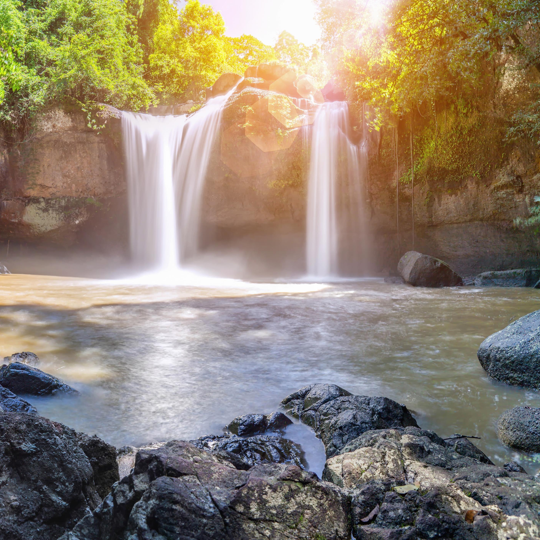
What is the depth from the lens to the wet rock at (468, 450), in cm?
294.5
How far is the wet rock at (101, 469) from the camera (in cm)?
223.4
